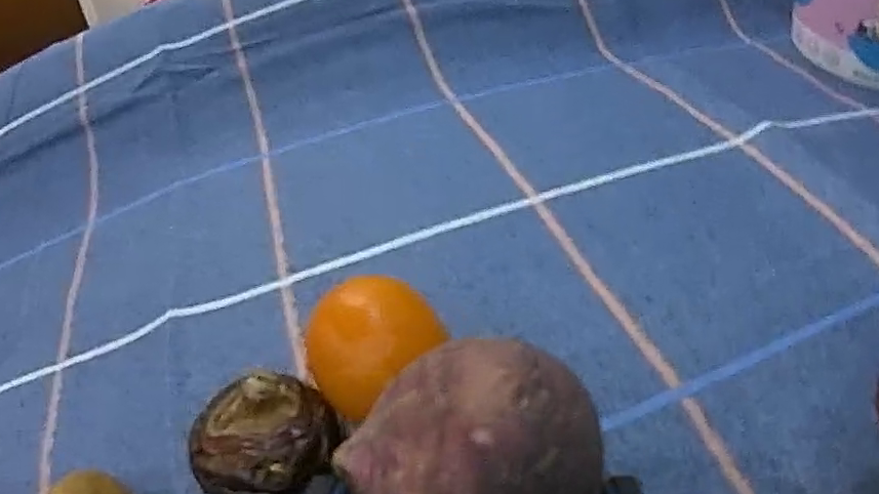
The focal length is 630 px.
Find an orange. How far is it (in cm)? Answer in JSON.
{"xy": [369, 341], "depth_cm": 14.1}
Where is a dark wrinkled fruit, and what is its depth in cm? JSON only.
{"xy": [262, 443], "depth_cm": 13.4}
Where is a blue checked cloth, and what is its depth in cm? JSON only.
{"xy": [593, 168], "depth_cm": 22.5}
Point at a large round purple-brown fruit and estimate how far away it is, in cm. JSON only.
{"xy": [482, 475], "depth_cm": 9.6}
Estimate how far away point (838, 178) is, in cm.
20.0
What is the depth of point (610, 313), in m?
0.175
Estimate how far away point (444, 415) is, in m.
0.102
